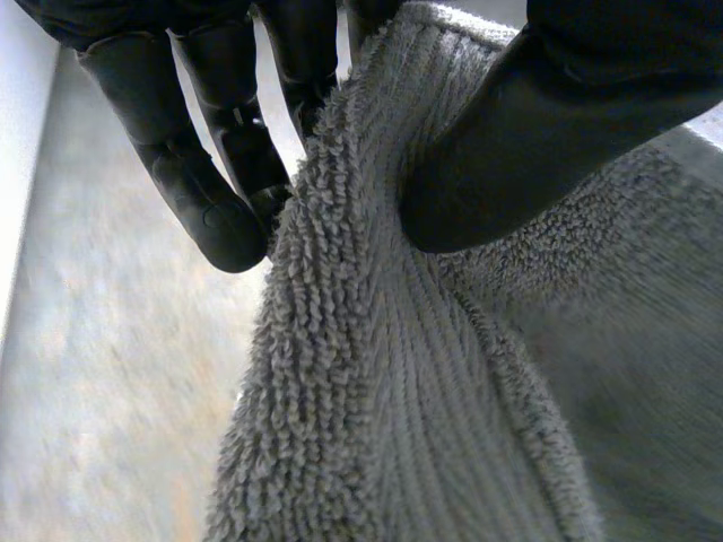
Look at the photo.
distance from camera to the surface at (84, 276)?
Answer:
0.588 meters.
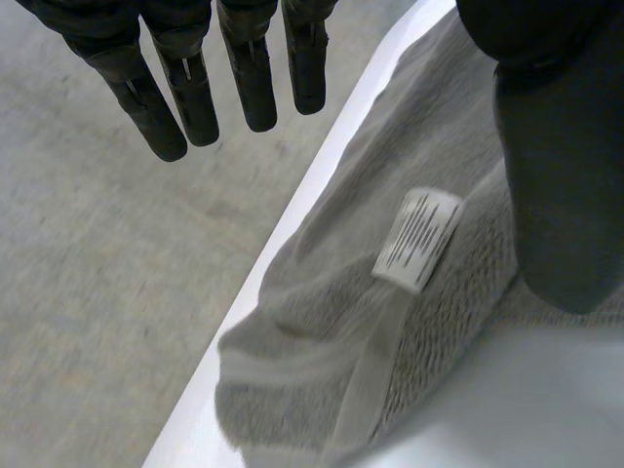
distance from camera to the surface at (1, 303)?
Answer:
0.530 meters.
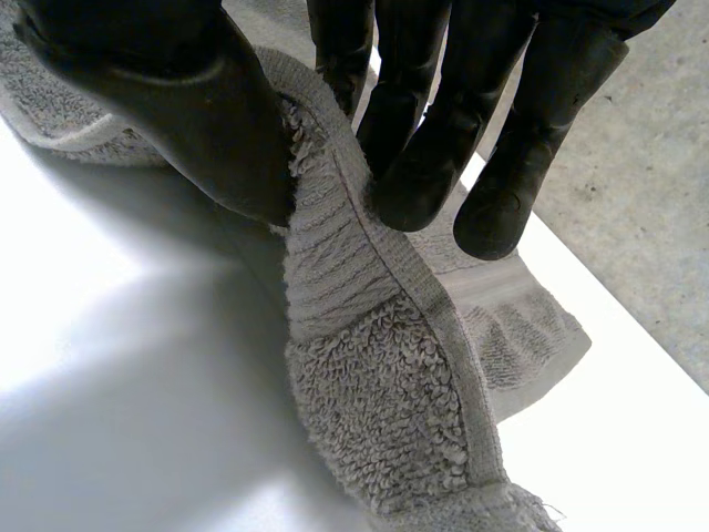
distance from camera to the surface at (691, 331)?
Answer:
0.552 meters.
